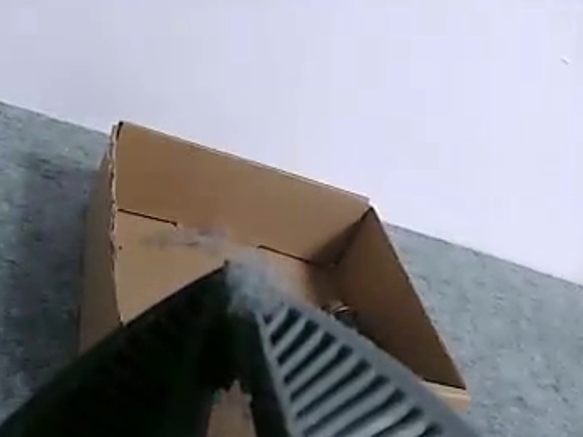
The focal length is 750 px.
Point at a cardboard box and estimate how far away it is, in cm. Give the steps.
Pixel: (180, 206)
Edge pixels: (86, 233), (411, 284)
Apparent span = √((411 - 86)² + (284 - 233)²) = 329 px
Real span ≈ 16.3 cm
Depth = focal length × real span / apparent span = 750 × 16.3 / 329 = 37.2 cm
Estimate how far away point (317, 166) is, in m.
0.528
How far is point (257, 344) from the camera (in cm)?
10.5
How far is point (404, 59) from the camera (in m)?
0.508
